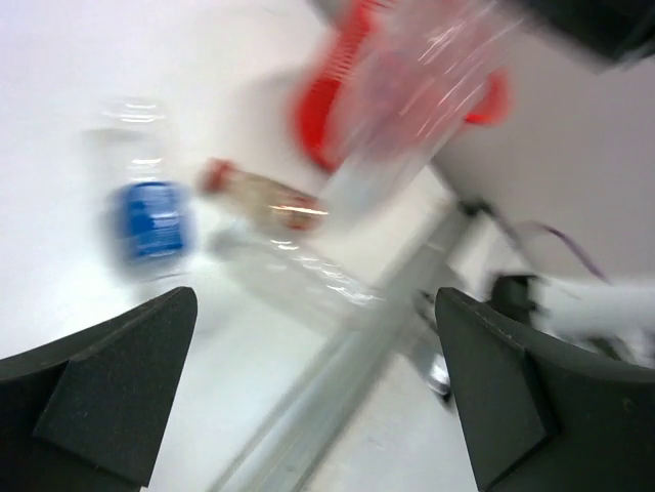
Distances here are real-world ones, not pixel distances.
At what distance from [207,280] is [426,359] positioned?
12.97 inches

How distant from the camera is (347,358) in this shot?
518 mm

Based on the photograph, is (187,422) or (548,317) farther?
(548,317)

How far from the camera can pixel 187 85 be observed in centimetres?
51.9

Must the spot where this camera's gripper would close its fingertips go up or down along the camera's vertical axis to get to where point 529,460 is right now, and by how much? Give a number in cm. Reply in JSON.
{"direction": "down", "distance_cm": 2.6}

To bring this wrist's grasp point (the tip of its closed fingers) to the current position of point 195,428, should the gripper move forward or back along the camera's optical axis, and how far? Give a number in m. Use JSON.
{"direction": "forward", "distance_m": 0.240}

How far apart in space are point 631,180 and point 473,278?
295mm

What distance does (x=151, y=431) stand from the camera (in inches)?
4.48

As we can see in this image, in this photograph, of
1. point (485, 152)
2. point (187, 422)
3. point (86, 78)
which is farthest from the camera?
point (485, 152)

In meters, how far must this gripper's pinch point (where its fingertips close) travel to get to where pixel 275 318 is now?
0.340

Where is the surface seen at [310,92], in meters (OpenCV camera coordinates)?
(-0.026, -0.210, 0.527)

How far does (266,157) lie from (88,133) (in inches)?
8.41

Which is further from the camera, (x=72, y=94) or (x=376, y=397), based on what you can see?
(x=376, y=397)

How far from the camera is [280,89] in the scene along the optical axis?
61.3cm

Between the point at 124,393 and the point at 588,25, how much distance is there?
244mm

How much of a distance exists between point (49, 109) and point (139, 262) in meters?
0.196

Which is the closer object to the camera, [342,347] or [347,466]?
[347,466]

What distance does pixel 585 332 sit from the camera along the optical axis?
0.467 metres

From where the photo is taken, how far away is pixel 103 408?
0.295 ft

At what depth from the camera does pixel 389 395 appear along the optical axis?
1.735 ft

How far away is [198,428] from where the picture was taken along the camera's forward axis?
39.1 centimetres

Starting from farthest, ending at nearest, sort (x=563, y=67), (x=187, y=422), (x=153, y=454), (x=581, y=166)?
1. (x=581, y=166)
2. (x=563, y=67)
3. (x=187, y=422)
4. (x=153, y=454)

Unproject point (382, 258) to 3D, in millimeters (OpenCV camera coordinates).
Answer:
(79, 11, 613)

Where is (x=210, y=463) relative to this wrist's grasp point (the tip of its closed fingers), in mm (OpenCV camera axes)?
(-111, 190, 237)

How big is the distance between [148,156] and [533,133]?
0.615 m

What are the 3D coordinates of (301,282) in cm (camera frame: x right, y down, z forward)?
(-3.7, 4.0, 51.5)

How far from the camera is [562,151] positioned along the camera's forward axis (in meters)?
0.678
